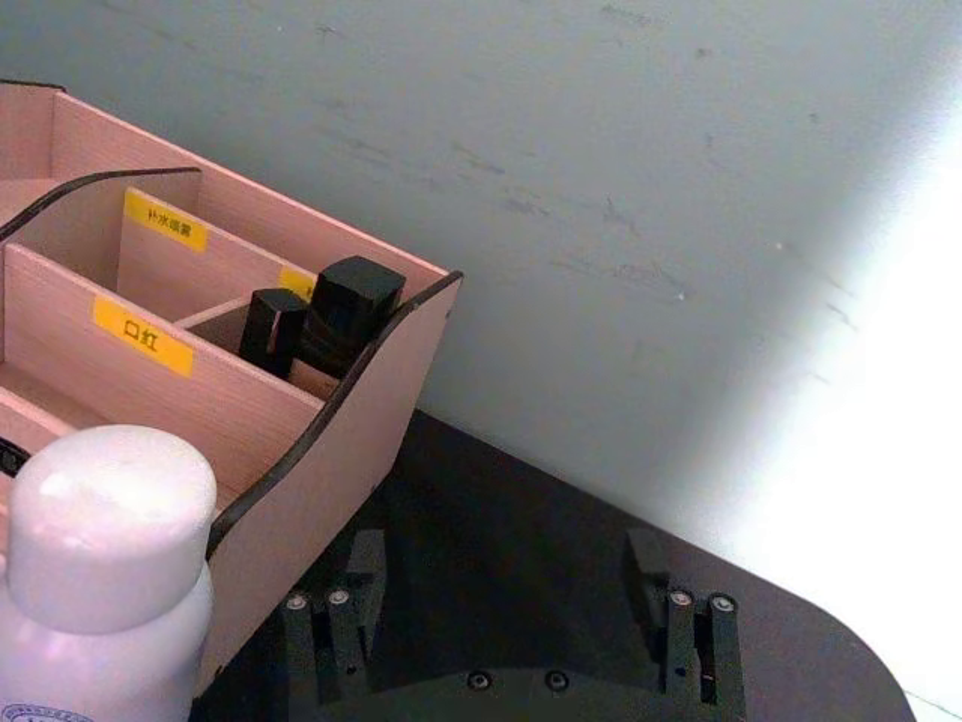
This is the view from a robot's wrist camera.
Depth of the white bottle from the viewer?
108 mm or so.
